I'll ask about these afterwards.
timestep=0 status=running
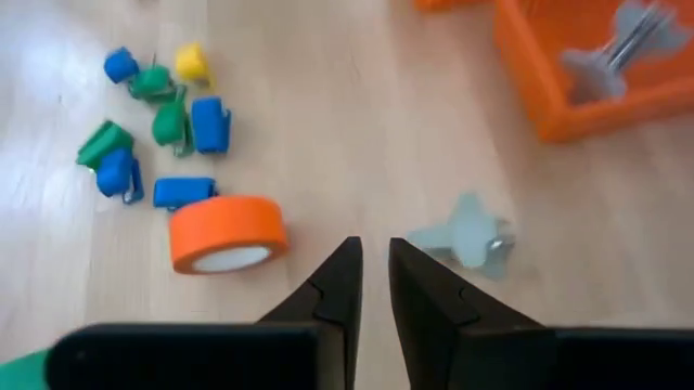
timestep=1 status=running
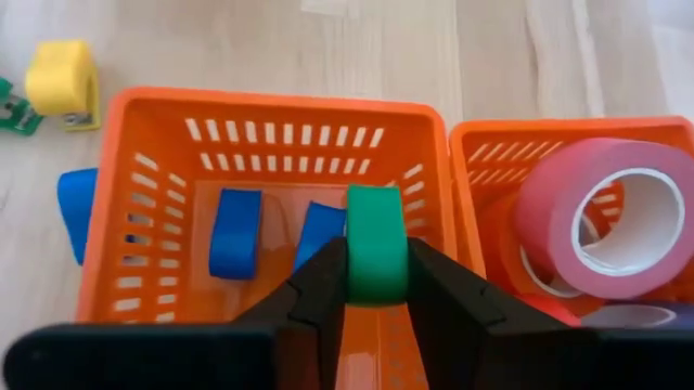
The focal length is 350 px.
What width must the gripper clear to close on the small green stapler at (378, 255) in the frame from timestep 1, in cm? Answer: 1.7
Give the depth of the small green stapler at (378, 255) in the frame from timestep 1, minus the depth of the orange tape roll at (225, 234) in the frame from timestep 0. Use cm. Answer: -6.6
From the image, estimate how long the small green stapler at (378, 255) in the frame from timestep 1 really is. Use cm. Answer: 3.7
